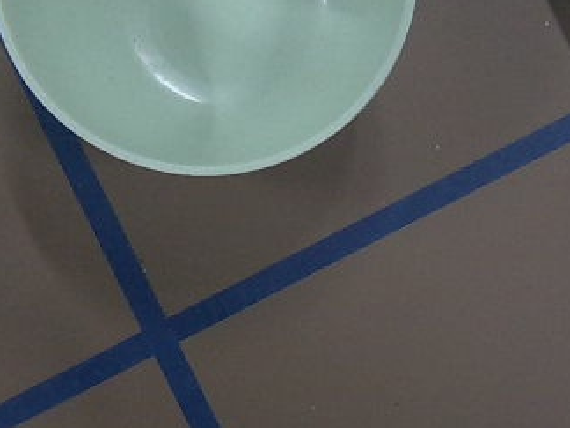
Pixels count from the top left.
Operator: What's the distance to the point at (424, 87) from the camera position? Tell me briefly.
Robot: I'd say 31.0 cm.
Operator: Where along the depth axis is the point at (449, 173), counting from the camera? Tell me briefly.
Robot: That's 31.0 cm.
Operator: how far between the point at (268, 2) and the point at (424, 87)
Tell me briefly.
Robot: Straight line: 6.8 cm.
